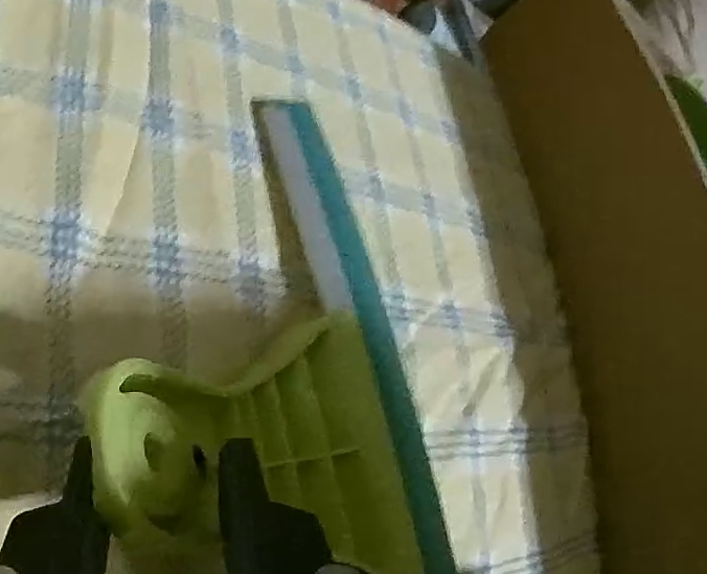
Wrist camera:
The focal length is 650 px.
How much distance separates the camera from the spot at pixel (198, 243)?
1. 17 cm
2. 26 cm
1.
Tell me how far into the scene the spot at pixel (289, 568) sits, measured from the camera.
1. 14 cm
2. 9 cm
2.
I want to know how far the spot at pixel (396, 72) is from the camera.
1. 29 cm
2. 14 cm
1.
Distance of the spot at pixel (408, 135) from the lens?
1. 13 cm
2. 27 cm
2.
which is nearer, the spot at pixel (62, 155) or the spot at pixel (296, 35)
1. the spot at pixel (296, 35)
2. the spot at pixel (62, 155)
2.
